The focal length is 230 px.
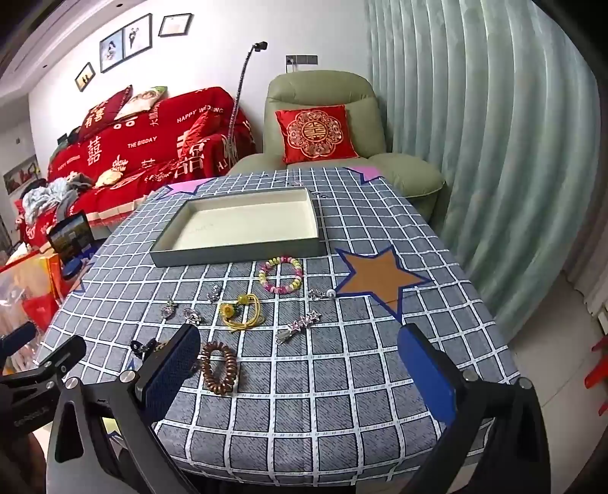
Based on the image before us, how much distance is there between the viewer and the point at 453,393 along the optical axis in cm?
5.3

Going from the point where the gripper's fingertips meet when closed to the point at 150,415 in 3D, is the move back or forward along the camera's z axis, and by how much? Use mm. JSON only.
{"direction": "back", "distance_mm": 75}

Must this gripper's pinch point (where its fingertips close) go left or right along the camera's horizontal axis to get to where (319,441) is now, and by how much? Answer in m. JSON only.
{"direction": "right", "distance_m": 0.019}

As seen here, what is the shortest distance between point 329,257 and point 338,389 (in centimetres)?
20.8

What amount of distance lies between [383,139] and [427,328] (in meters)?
1.430

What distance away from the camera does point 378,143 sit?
4.211 feet

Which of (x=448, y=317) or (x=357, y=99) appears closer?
(x=448, y=317)

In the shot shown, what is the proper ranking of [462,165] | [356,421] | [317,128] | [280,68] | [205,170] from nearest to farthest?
[356,421]
[462,165]
[205,170]
[317,128]
[280,68]

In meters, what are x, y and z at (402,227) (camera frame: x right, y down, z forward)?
(0.210, -0.064, 0.432)

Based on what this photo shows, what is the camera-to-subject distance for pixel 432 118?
85.7 cm

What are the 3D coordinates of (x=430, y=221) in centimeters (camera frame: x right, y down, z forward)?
(66.2, -19.2, 102.0)

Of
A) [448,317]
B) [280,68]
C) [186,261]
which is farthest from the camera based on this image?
[280,68]

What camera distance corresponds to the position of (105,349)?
0.230 metres

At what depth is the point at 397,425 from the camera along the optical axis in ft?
0.545

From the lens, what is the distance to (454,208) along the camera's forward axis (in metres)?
0.818

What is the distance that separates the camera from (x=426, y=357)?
7.3 cm

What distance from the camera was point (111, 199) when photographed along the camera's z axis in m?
1.131

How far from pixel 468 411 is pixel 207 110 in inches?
75.60

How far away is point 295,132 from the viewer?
115.6 centimetres

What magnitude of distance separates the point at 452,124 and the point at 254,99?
1488 millimetres

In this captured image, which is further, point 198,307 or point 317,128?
point 317,128

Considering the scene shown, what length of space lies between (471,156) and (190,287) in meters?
0.996

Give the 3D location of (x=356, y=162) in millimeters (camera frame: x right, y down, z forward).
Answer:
(303, -506, 1110)

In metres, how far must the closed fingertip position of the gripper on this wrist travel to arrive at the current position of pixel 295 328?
0.138

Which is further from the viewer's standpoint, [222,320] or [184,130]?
[184,130]

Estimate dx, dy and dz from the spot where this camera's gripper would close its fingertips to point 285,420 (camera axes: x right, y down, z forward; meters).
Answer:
(-0.013, 0.115, 0.055)

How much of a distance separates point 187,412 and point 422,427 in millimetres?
234
